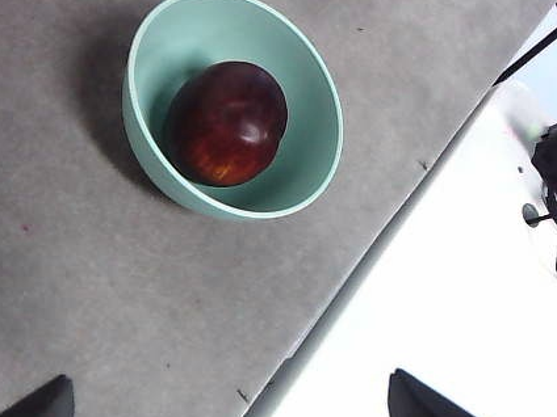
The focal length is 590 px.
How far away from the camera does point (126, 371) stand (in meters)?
0.28

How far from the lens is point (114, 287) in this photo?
0.959ft

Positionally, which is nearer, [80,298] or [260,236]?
[80,298]

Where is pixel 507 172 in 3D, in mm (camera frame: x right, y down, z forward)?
(179, -28, 488)

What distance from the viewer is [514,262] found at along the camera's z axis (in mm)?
462

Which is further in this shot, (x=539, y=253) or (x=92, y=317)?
(x=539, y=253)

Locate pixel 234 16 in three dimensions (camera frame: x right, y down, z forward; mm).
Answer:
(-24, -104, 329)

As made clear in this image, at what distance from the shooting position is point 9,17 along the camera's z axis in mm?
302

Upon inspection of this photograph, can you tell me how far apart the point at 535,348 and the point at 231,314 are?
25.1 cm

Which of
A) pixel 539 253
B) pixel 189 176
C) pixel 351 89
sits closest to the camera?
pixel 189 176

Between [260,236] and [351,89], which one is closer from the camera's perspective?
[260,236]

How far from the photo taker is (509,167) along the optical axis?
0.49 metres

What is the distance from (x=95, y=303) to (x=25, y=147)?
0.276ft

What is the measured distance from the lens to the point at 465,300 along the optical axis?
424 mm

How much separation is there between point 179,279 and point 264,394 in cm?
8.0

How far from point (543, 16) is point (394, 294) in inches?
13.51

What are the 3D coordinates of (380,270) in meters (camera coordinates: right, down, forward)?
(0.066, 0.041, 0.391)

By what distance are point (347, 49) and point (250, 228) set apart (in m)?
0.16

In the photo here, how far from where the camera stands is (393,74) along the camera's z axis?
0.45 metres

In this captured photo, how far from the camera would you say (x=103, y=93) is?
0.32 meters

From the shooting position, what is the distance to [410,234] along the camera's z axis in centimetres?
41.4

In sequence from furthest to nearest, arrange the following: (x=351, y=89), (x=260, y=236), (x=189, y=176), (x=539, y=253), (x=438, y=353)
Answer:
(x=539, y=253)
(x=351, y=89)
(x=438, y=353)
(x=260, y=236)
(x=189, y=176)

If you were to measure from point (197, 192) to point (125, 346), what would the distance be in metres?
0.09
